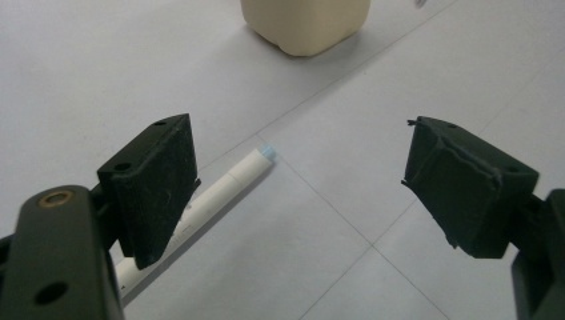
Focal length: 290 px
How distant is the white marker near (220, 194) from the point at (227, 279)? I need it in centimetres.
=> 4.0 centimeters
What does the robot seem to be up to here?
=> Probably reaching to pick up a marker
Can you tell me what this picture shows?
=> Two dark gripper fingers are over a pale surface with thin lines, where a white marker-like stick with a light blue end lies near a beige object at the top edge.
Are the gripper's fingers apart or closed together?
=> The gripper is open, with a wide gap between its fingers.
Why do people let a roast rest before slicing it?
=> Resting helps the meat hold on to more of its juices when it is cut.
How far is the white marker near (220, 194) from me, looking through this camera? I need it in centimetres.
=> 14.6 centimeters
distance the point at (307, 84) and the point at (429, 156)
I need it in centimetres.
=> 12.9 centimeters
